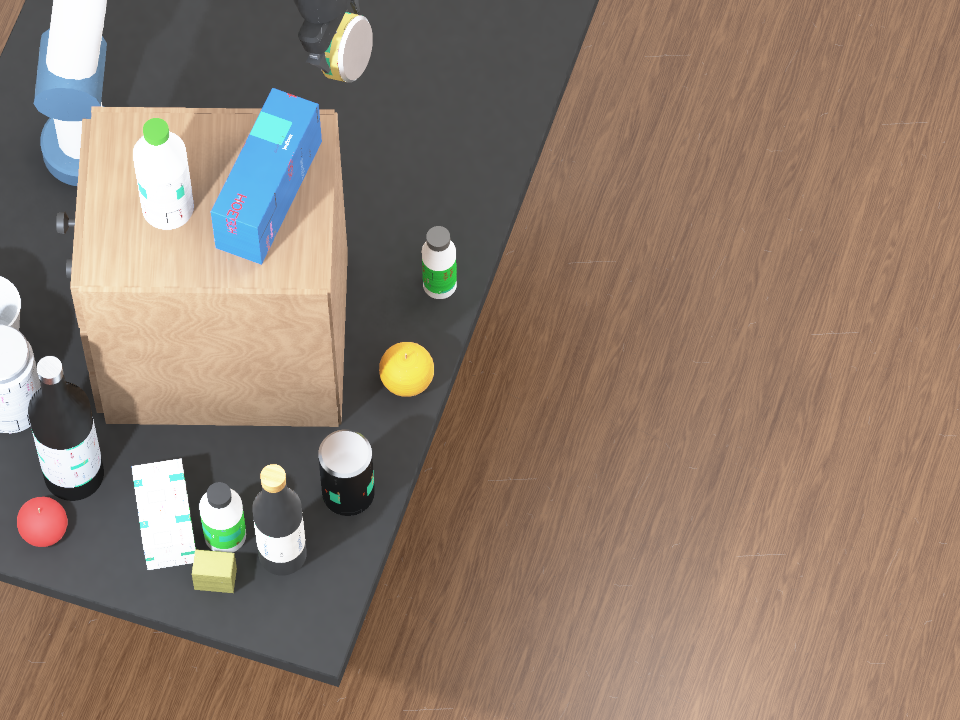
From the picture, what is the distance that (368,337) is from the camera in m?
5.100

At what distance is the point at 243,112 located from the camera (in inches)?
190.17

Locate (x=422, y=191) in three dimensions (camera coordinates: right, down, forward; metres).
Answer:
(-0.075, -0.220, 5.195)

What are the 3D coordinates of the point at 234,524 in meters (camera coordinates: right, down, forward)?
(-0.302, 0.202, 4.900)

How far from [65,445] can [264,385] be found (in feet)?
0.863

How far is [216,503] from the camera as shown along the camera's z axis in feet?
15.945

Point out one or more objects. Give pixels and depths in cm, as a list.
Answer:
- bottle (439, 264): 504.1 cm
- block (214, 571): 490.0 cm

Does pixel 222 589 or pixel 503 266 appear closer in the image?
pixel 222 589

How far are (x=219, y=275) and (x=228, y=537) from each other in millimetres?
373

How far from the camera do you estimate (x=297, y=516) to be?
15.855 ft

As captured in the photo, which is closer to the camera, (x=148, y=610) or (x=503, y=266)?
(x=148, y=610)

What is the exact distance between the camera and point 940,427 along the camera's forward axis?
18.908ft

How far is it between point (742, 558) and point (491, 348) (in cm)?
49.0

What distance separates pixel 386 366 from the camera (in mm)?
5020

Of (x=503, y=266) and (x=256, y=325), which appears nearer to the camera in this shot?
(x=256, y=325)

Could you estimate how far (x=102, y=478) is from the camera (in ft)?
16.431

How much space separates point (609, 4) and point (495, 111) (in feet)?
2.899

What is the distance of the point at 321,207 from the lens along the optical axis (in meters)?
4.772
